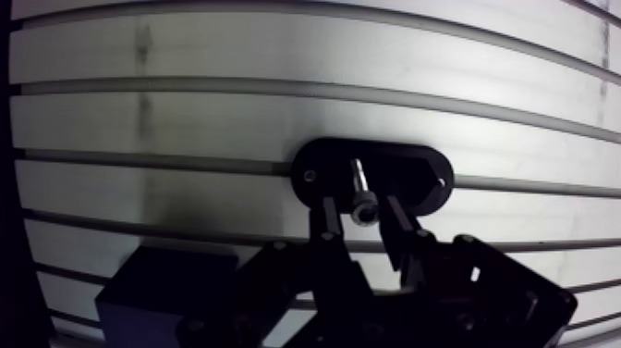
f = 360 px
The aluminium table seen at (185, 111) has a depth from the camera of 21.0 cm.
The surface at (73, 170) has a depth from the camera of 21.8 cm.
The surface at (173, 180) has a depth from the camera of 22.1 cm.
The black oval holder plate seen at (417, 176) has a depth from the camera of 21.2 cm.
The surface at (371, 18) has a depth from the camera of 19.9 cm.
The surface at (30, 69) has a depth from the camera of 19.7 cm.
